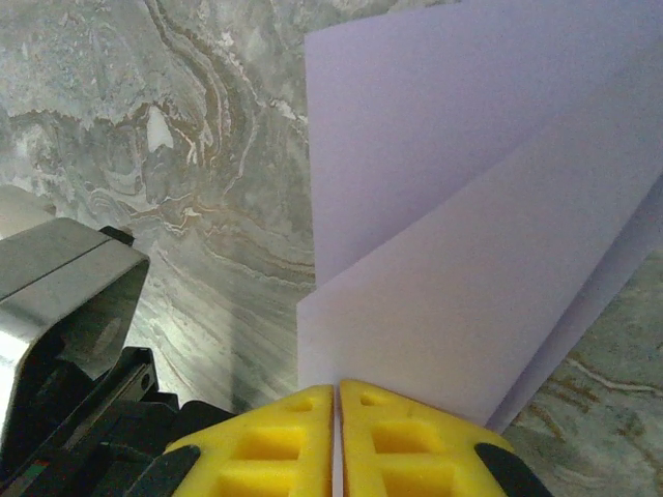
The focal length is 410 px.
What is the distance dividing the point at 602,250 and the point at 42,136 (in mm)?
324

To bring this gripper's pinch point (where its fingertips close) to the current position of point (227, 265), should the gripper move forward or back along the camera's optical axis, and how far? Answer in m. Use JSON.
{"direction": "forward", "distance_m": 0.053}

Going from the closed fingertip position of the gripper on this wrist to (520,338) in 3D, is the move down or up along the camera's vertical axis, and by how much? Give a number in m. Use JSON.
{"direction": "up", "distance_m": 0.018}

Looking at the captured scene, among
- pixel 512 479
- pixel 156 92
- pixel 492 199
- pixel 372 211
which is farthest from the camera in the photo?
pixel 156 92

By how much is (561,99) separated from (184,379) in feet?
0.611

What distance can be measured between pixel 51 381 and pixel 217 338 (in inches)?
3.21

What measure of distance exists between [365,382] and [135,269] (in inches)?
2.37

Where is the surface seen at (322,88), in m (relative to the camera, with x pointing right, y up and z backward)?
(-0.003, 0.040, -0.101)

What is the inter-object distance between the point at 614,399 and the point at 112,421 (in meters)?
0.129

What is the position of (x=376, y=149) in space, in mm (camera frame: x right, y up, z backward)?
(10, 23, -95)

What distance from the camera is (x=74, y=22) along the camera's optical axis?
0.198 metres

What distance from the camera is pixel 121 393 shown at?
141 millimetres

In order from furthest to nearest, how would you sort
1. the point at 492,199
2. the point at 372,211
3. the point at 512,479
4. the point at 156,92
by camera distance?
the point at 156,92 > the point at 372,211 > the point at 492,199 > the point at 512,479

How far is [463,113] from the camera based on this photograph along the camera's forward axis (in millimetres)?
80

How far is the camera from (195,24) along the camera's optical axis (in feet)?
0.433

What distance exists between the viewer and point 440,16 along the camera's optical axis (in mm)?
79

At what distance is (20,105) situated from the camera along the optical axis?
0.292m

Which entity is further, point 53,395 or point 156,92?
point 156,92

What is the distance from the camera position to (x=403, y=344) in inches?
3.38

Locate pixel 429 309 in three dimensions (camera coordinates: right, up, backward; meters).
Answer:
(0.020, -0.012, -0.083)

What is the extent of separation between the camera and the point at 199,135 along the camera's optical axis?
143mm

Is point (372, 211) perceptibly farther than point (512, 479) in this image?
Yes

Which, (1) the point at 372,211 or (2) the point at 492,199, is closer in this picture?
(2) the point at 492,199

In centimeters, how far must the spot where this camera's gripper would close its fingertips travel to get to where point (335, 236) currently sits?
4.1

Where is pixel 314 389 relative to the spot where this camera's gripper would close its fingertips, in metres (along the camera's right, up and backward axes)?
(-0.005, 0.006, 0.008)

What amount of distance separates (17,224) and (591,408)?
12.5 cm

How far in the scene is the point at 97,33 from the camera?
0.598 feet
